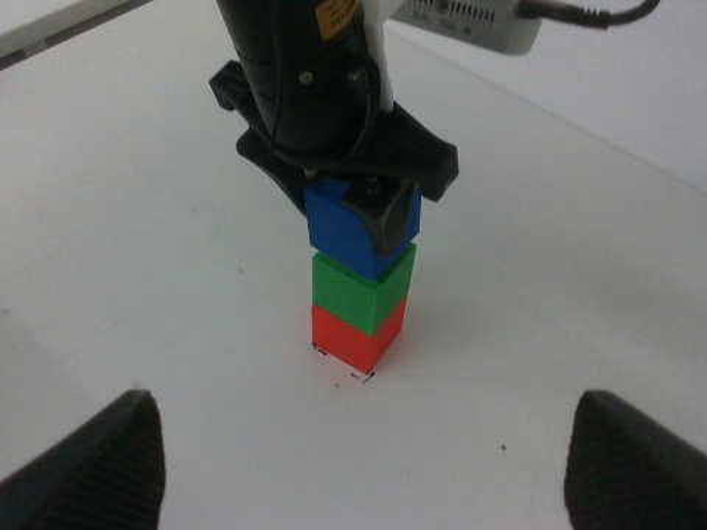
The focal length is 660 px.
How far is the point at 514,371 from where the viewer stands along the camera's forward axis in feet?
1.660

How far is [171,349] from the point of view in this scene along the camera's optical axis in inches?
19.35

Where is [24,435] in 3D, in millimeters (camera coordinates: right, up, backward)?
(-222, -115, -441)

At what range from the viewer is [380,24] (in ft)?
0.881

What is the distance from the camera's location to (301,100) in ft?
0.920

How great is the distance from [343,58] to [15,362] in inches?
13.98

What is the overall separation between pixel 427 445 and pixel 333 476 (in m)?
0.069

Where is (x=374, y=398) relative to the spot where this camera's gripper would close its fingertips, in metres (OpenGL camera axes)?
(0.014, -0.063, -0.361)

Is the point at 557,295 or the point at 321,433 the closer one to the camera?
the point at 321,433

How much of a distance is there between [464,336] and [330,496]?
0.166 m

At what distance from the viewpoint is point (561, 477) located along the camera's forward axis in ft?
1.492

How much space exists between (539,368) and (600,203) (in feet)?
0.671

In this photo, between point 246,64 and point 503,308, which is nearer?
point 246,64

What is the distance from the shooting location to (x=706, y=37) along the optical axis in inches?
21.87

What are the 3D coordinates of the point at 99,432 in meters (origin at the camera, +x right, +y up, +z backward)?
(-0.037, -0.024, -0.095)

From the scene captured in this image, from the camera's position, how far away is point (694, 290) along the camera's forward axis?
0.576 meters

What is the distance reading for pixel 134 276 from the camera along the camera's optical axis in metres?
0.533

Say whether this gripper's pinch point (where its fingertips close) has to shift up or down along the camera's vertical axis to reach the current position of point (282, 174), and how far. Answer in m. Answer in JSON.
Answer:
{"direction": "up", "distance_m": 0.081}

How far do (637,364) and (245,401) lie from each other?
0.979ft

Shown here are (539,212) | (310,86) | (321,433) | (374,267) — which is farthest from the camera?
(539,212)

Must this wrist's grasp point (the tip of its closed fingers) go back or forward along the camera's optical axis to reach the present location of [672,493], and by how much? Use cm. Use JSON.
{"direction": "back", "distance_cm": 3.0}

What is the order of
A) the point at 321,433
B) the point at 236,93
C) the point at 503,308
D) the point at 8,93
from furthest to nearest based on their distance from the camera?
the point at 8,93, the point at 503,308, the point at 321,433, the point at 236,93

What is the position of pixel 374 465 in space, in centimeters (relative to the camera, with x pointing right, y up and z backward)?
(1.4, -13.5, -44.7)

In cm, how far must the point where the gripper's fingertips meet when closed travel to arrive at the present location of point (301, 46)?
18.1

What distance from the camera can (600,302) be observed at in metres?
0.559

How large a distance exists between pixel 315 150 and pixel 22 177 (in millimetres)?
403
